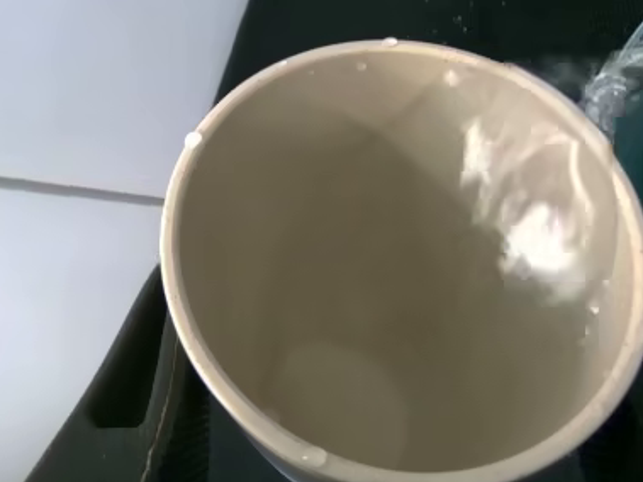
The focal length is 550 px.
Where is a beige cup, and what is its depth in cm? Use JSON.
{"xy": [414, 209], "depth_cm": 12.2}
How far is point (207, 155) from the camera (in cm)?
8.7
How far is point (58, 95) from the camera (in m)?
0.355
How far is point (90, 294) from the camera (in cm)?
44.9
